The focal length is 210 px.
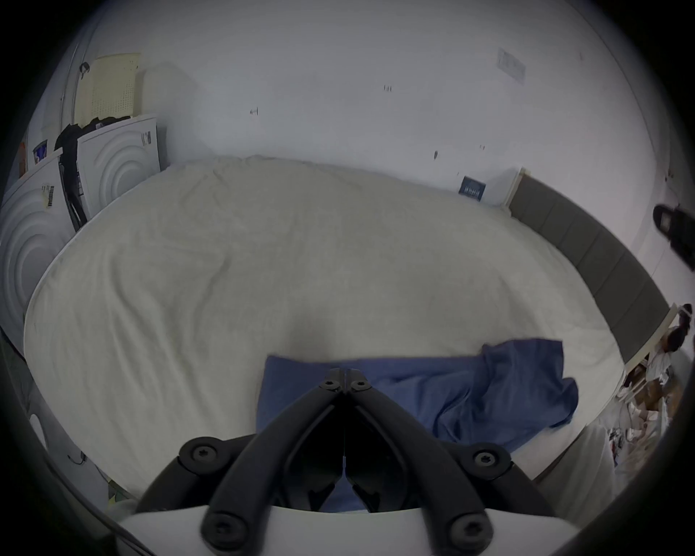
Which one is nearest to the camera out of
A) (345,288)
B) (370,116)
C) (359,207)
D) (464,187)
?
(345,288)

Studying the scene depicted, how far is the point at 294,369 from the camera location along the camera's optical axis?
0.192 m

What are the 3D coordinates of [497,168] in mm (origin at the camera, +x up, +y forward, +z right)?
(686, 937, 928)

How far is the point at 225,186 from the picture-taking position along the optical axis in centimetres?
51.4

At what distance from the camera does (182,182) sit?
0.521m

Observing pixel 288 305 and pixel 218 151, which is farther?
pixel 218 151

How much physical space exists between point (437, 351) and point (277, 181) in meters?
0.641

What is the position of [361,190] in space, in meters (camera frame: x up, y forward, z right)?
(0.293, 0.640, 0.044)

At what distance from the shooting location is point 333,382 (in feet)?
0.304

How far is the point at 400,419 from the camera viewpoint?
0.201 ft

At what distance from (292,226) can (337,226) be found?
0.093 metres

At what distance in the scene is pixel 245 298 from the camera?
248 millimetres

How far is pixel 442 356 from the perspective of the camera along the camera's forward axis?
23.8 cm

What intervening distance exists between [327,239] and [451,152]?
103.0cm

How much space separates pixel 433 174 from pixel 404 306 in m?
1.038

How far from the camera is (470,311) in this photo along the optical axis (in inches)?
12.07

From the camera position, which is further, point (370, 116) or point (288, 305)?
point (370, 116)

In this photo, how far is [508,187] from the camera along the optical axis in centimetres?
100.7

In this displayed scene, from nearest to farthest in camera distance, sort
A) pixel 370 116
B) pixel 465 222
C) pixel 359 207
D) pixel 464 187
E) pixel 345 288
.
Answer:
pixel 345 288, pixel 359 207, pixel 465 222, pixel 370 116, pixel 464 187

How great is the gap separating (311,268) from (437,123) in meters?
1.079

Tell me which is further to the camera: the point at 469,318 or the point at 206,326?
the point at 469,318

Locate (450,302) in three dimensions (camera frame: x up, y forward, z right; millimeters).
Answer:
(-39, 314, 171)

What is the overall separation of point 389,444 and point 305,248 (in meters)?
0.324
